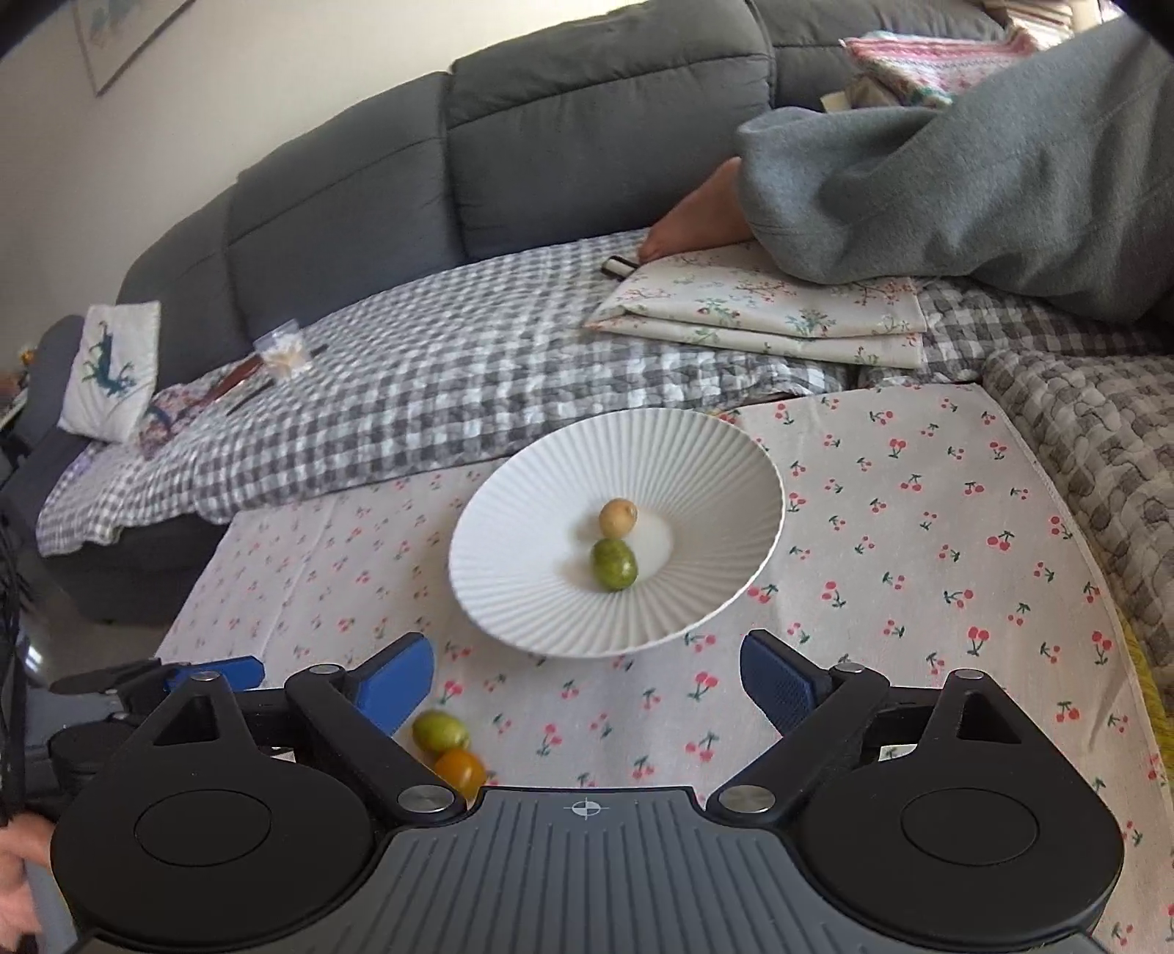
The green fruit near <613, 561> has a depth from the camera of 33.6 centimeters.
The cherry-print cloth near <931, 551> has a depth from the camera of 28.6 centimeters.
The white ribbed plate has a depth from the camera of 36.8 centimeters.
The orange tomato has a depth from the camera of 26.4 centimeters.
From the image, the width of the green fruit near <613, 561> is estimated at 2.7 centimeters.
